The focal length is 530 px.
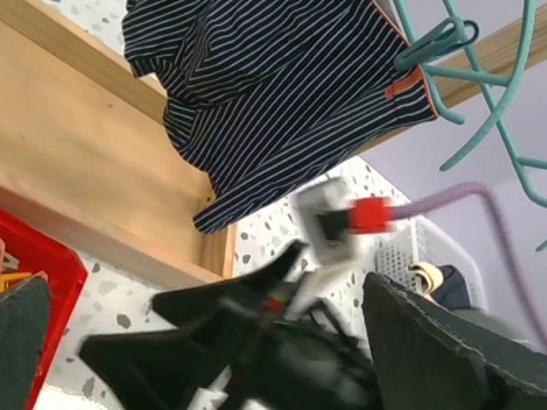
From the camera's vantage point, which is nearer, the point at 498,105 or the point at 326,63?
the point at 498,105

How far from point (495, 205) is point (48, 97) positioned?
0.925m

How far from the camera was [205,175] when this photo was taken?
0.744m

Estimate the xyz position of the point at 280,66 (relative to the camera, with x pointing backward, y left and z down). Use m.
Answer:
(-0.428, -0.005, -0.112)

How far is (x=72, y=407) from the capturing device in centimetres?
49.5

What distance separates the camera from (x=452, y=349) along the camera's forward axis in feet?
0.309

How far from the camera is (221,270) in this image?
2.110 ft

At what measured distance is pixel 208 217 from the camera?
1.545 feet

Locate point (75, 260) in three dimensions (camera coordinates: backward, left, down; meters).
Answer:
(-0.488, 0.186, 0.053)

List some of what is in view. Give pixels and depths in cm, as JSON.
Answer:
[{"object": "orange clip", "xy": [405, 83], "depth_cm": 38.1}]

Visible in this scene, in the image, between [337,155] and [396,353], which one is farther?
[337,155]

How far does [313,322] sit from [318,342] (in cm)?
1.1

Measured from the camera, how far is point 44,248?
48.6cm

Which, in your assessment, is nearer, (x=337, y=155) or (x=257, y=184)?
(x=337, y=155)

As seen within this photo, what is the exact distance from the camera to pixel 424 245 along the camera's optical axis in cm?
102.4

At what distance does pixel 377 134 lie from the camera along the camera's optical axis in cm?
40.1

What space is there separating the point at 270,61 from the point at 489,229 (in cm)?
88.5

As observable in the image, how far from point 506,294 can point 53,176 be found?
2.903 feet
